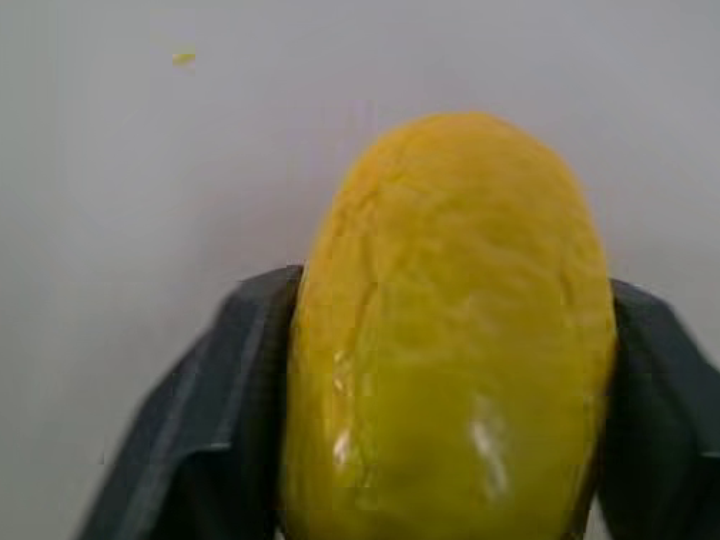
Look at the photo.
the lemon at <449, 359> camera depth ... 5.9 cm
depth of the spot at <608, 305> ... 7.1 cm
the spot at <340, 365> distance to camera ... 6.2 cm
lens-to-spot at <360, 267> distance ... 6.6 cm
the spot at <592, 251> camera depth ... 7.4 cm
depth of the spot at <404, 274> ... 6.4 cm
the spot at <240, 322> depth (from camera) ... 6.9 cm
